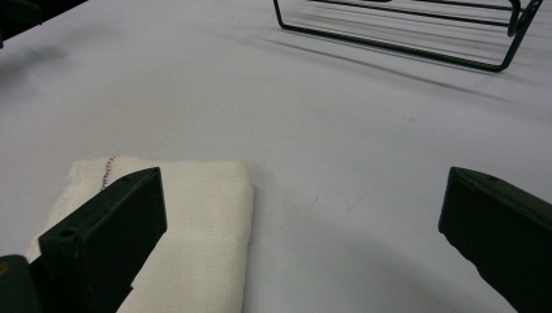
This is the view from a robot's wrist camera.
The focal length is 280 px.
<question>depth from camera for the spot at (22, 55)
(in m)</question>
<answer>0.418 m.</answer>
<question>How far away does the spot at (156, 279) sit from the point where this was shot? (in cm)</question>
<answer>13.4 cm.</answer>
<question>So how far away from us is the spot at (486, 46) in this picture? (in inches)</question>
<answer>8.2 in.</answer>
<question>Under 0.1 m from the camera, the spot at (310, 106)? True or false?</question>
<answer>False.</answer>
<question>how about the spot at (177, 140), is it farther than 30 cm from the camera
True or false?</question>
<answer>False.</answer>
